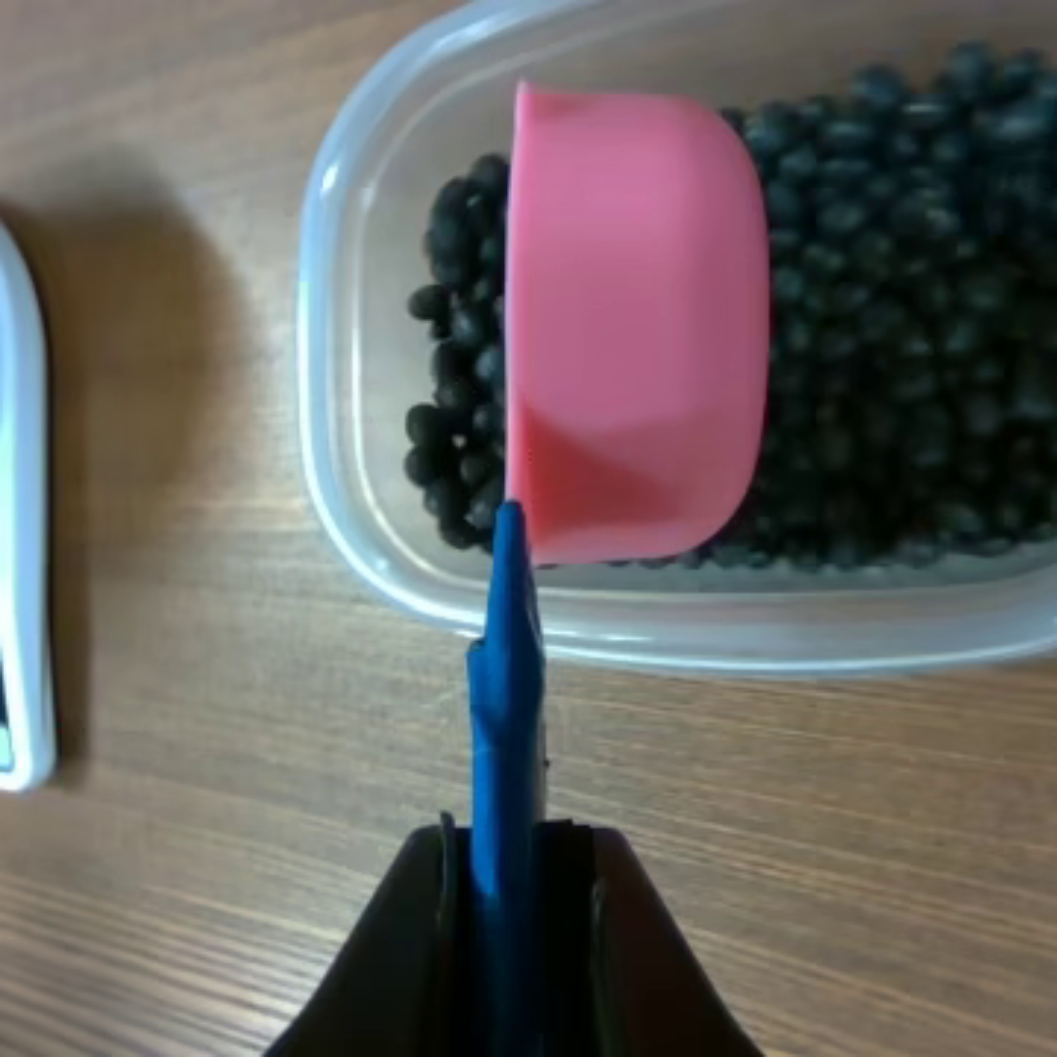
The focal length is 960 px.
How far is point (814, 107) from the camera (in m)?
0.178
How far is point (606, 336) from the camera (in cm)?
12.7
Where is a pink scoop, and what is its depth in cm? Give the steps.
Position in the image: (635, 195)
Opposite edges: (506, 324), (767, 324)
Size in pixels = 767 - 506 = 261 px
Real size ≈ 3.6 cm
Depth = focal length × real size / size in pixels = 960 × 3.6 / 261 = 13.2 cm
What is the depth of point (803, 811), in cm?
21.5
